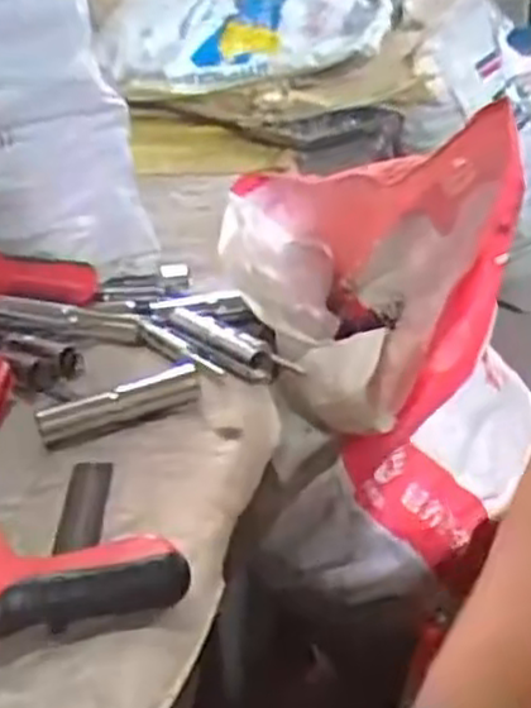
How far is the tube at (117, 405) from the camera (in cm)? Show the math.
Endpoints: (38, 432), (199, 380)
Real size ~ 12.8 cm
Apparent size = sqrt((199 - 38)**2 + (432 - 380)**2) = 169 px
Focal length ~ 900 px
Depth = focal length * real size / apparent size = 900 * 12.8 / 169 = 68.2 cm
